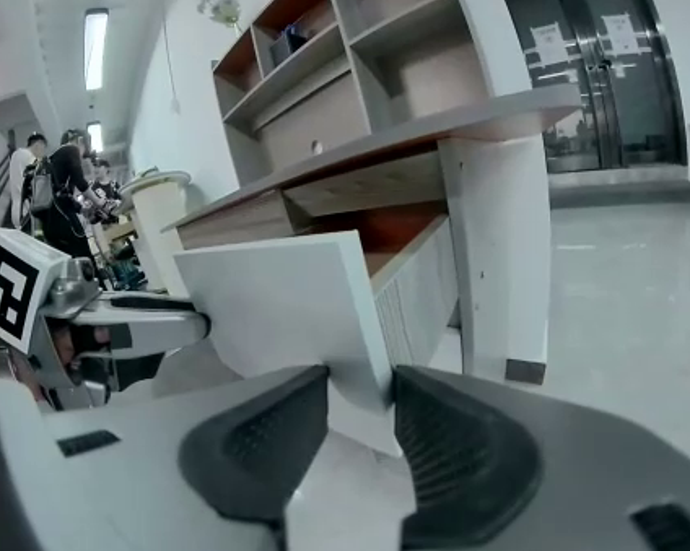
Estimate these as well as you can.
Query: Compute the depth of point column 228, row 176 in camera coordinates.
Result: 117.6 centimeters
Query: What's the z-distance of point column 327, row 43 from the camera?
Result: 41.5 centimeters
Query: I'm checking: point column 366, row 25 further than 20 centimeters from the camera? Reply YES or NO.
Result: YES
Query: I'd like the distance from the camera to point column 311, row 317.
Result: 11.3 centimeters
